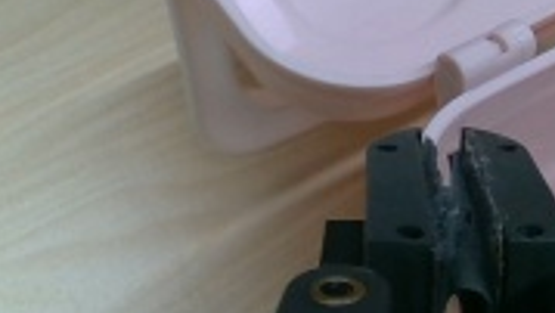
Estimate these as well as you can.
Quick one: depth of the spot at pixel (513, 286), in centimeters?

About 8 cm

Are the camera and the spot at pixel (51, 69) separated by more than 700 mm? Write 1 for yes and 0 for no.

0

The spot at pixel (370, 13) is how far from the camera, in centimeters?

About 18 cm

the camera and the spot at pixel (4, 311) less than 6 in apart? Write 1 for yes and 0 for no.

0

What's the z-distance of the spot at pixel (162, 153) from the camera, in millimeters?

About 259 mm

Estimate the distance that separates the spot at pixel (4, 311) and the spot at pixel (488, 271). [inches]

About 7 in

